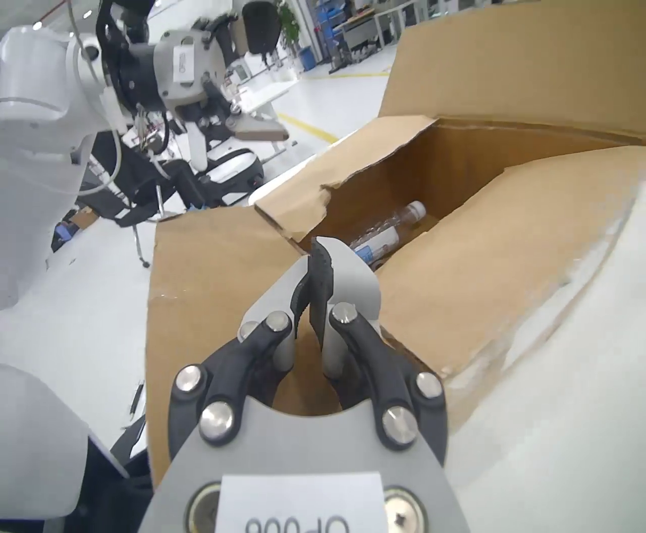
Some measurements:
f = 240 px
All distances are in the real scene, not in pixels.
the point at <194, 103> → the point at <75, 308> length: 2944 mm
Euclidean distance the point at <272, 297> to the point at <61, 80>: 296 mm
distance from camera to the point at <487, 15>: 231 mm
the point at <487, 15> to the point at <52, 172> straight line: 515 mm
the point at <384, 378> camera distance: 67 mm
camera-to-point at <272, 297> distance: 99 mm
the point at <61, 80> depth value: 198 mm
